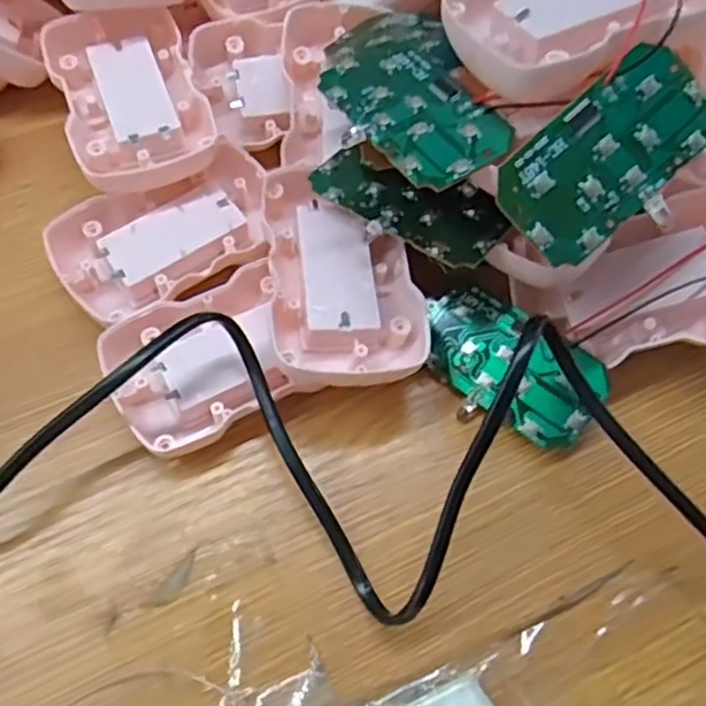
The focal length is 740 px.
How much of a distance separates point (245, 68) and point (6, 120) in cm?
10.5

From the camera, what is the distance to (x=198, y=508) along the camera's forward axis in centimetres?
25.6

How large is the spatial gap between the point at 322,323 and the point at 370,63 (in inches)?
3.67

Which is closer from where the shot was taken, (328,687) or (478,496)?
(328,687)

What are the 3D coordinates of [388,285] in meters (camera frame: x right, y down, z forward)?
(0.013, -0.025, 0.276)

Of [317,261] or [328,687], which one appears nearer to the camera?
[328,687]

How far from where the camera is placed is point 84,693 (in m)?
0.227

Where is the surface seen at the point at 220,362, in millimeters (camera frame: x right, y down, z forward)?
(-47, 3, 264)

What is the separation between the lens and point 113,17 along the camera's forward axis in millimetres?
314

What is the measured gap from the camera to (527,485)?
0.270m

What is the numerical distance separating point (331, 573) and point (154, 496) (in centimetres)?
6.7

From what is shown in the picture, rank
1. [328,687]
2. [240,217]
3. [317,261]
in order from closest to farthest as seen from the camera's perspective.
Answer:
[328,687] < [317,261] < [240,217]

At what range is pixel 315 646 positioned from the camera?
23.8cm

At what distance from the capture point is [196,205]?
293 mm

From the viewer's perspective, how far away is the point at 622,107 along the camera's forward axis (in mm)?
226

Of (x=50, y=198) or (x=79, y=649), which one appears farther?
(x=50, y=198)

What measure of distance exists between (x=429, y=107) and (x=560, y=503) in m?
0.145

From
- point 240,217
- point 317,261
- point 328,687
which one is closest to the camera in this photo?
point 328,687

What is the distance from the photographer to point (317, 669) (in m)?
0.234

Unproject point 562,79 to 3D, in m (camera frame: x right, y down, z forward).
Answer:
(0.064, -0.083, 0.226)

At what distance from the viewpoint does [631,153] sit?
0.226m

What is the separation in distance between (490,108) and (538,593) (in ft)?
0.526

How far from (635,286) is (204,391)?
0.528 ft
